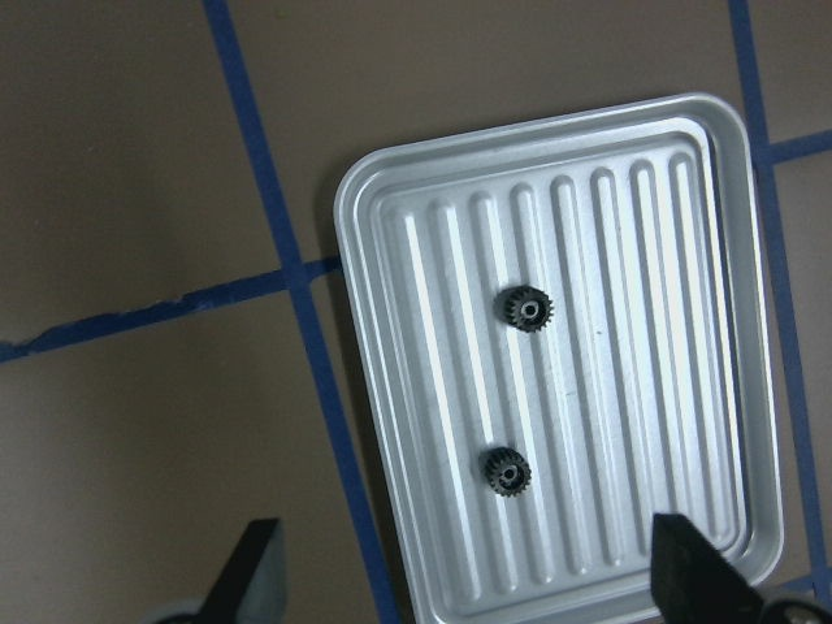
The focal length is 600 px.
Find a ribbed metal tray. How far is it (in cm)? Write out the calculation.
Position in the image: (633, 403)
Edges: (373, 407), (766, 339)
Apparent size = sqrt((766 - 373)^2 + (407 - 339)^2) = 399 px
Actual size: about 20.3 cm
Depth = focal length * actual size / apparent size = 600 * 20.3 / 399 = 30.5 cm
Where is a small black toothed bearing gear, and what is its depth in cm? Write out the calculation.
Position in the image: (507, 468)
Edges: (496, 449), (518, 493)
Apparent size = sqrt((518 - 496)^2 + (493 - 449)^2) = 49 px
Actual size: about 2.4 cm
Depth = focal length * actual size / apparent size = 600 * 2.4 / 49 = 29.4 cm
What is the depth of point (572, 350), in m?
0.303
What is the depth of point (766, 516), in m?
0.325
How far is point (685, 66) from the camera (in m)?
0.291
